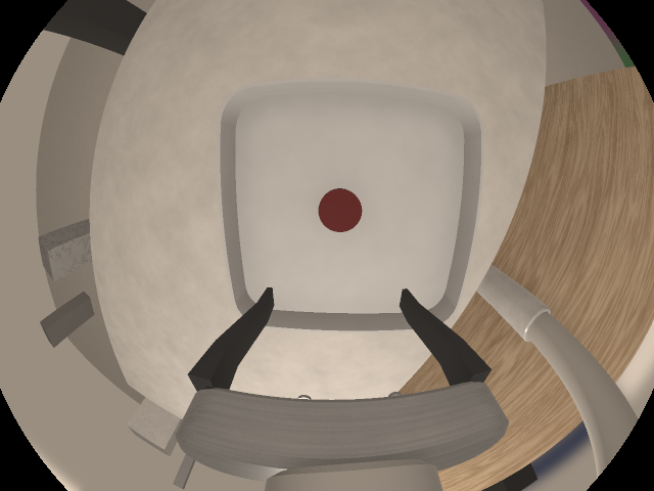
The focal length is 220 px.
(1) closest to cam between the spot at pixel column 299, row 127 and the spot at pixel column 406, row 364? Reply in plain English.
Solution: Should be the spot at pixel column 299, row 127.
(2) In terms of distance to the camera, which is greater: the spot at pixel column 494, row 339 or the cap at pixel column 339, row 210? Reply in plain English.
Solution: I think the spot at pixel column 494, row 339.
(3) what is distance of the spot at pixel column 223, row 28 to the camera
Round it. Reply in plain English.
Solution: I'd estimate 0.19 m.
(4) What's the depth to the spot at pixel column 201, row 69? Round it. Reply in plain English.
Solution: 0.21 m, roughly.
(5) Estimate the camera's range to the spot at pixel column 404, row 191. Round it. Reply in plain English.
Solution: Around 0.25 m.
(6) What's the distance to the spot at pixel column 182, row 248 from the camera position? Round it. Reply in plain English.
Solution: It's 0.29 m away.
